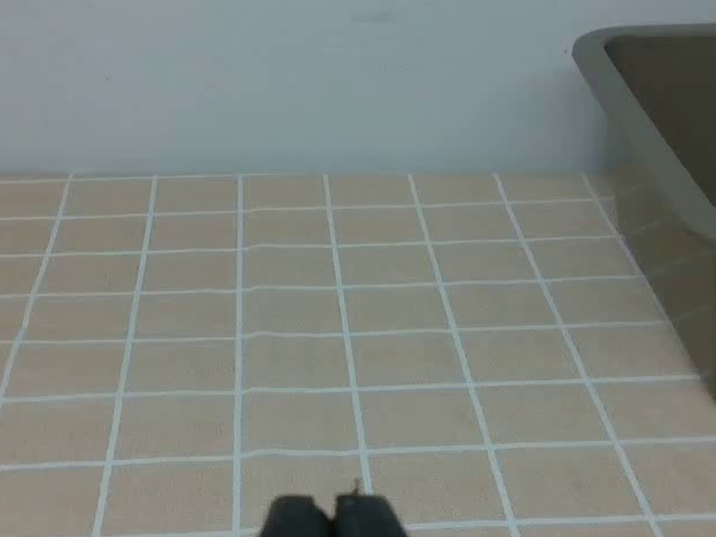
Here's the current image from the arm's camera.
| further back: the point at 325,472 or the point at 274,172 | point at 274,172 |
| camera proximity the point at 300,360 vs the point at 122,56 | point at 300,360 |
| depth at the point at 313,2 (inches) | 21.6 |
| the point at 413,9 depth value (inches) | 21.8 |
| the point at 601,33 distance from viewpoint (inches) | 20.4 |
